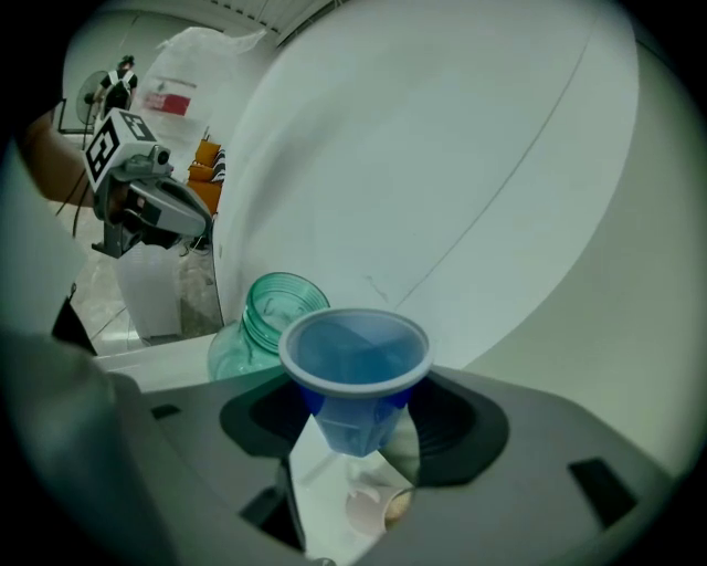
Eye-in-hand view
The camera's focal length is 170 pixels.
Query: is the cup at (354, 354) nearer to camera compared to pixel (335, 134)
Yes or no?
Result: yes
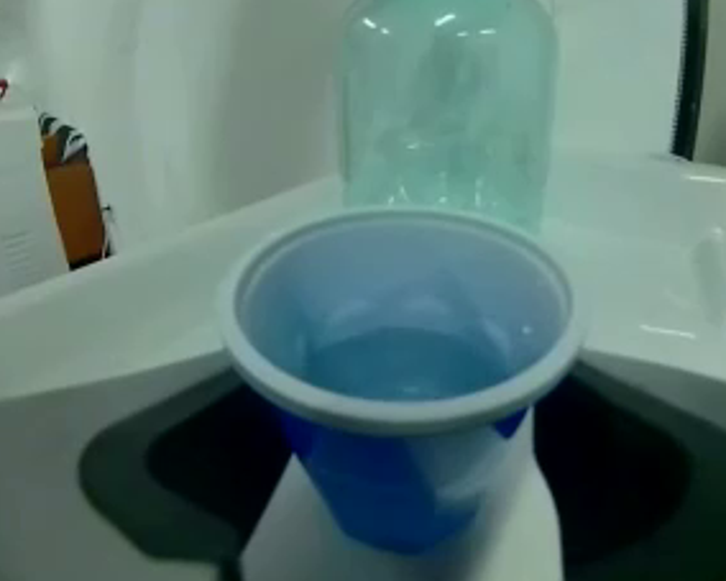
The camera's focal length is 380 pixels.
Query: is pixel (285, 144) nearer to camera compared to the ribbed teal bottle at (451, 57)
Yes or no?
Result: no
